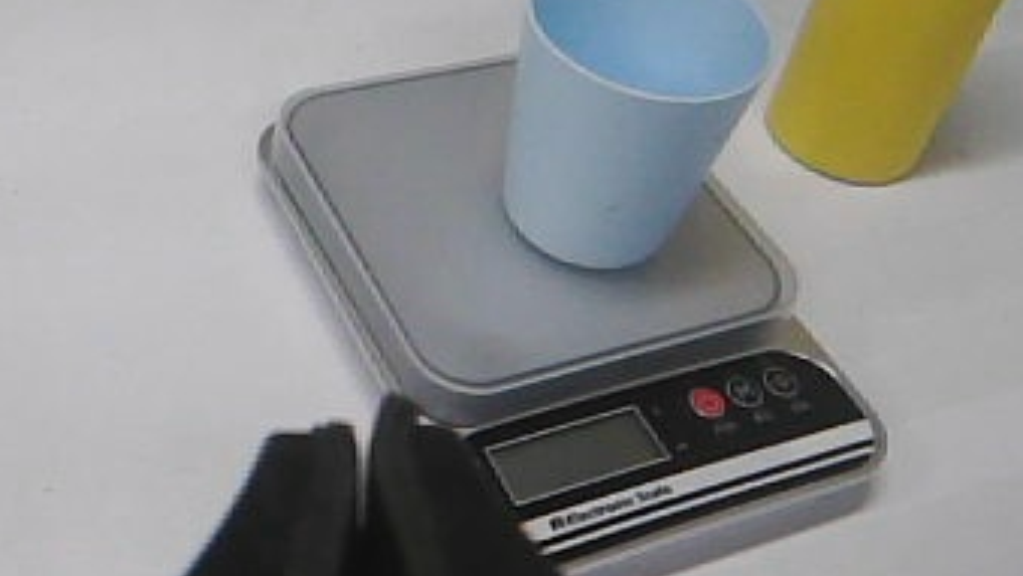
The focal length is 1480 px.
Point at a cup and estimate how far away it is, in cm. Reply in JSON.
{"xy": [641, 55], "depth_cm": 48.0}
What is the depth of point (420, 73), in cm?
54.9
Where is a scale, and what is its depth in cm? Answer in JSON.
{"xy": [662, 423], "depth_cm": 45.7}
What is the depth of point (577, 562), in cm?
42.8
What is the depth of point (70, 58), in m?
0.58
